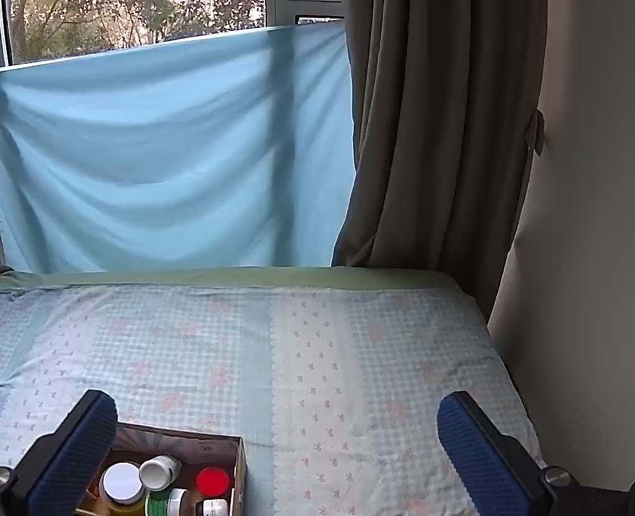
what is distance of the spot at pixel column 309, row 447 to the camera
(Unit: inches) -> 23 inches
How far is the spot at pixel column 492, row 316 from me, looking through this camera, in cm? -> 106 centimetres
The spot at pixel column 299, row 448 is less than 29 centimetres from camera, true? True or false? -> False
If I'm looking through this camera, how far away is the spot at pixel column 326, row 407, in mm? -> 663 millimetres
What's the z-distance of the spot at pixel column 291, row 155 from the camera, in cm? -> 105 centimetres
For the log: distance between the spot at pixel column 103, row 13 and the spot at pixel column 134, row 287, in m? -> 0.79 metres
